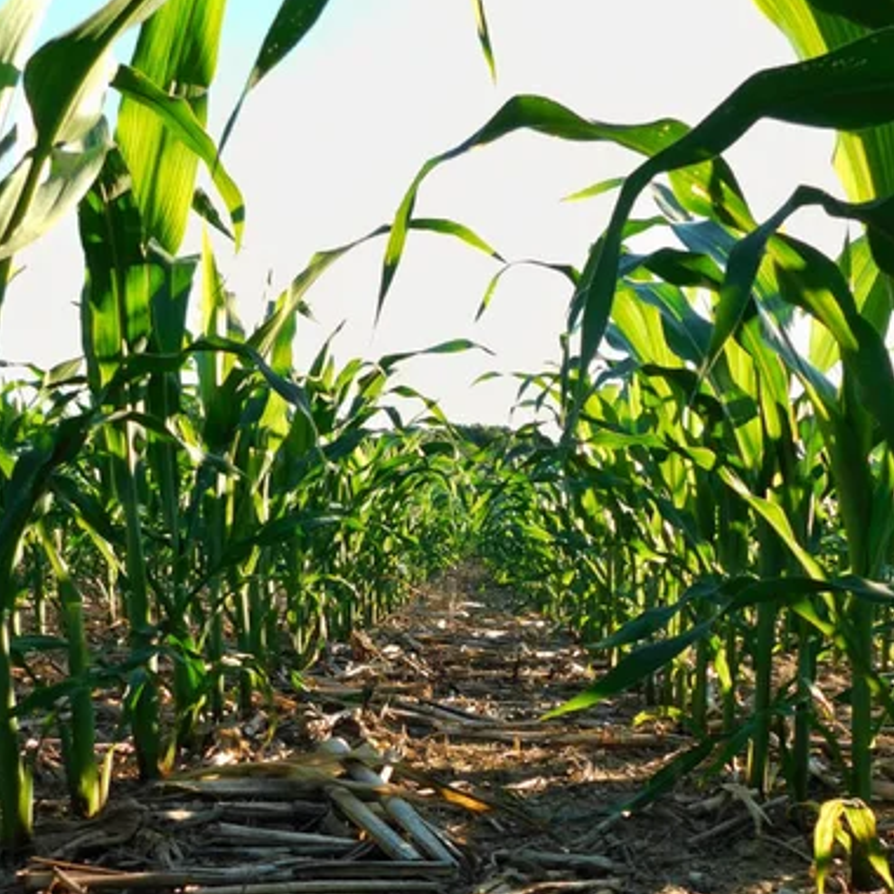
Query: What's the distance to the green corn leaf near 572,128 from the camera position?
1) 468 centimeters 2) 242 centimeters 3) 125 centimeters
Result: 3
